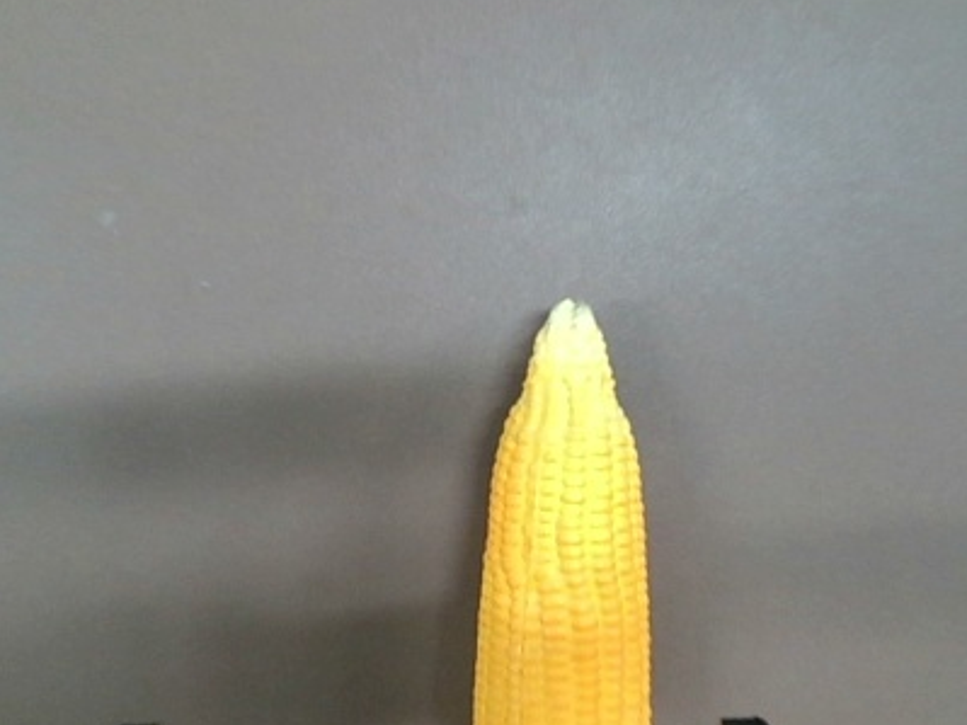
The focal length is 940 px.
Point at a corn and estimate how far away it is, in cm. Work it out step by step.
Position in the image: (563, 655)
Edges: (478, 633), (647, 638)
Apparent size = √((647 - 478)² + (638 - 633)²) = 169 px
Actual size ≈ 4.4 cm
Depth = focal length × actual size / apparent size = 940 × 4.4 / 169 = 24.5 cm
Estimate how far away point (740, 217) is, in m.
0.271
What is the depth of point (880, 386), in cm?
27.6
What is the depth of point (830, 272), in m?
0.273
